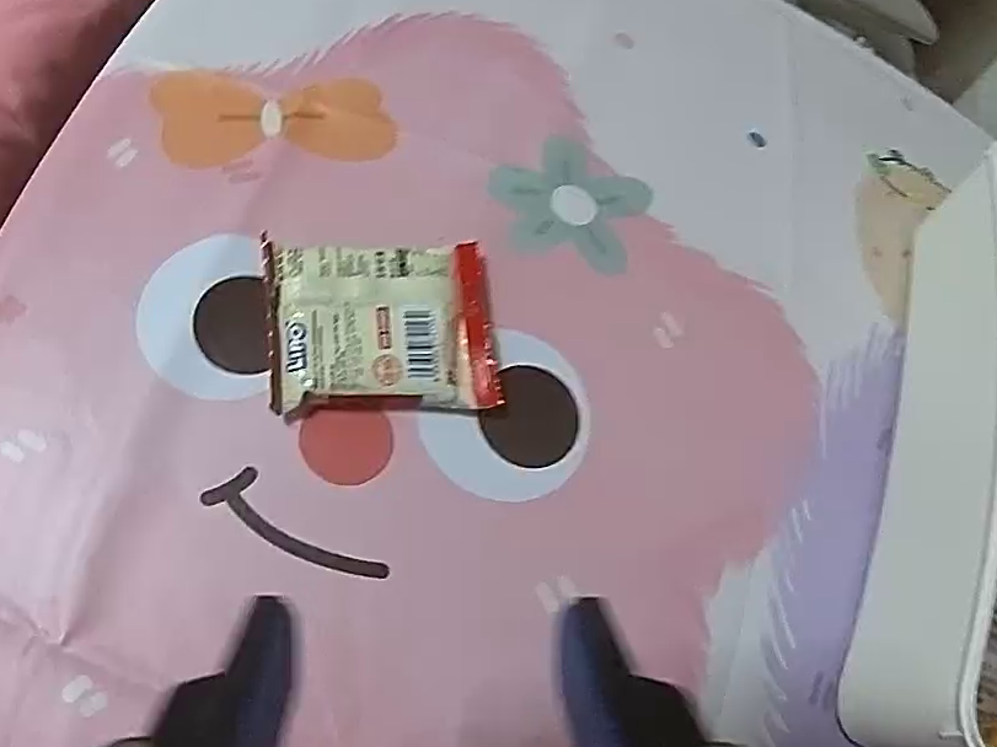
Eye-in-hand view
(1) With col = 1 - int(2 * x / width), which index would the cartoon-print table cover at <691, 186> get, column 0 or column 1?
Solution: Column 0
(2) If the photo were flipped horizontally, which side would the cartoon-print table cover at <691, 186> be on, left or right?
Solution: Left
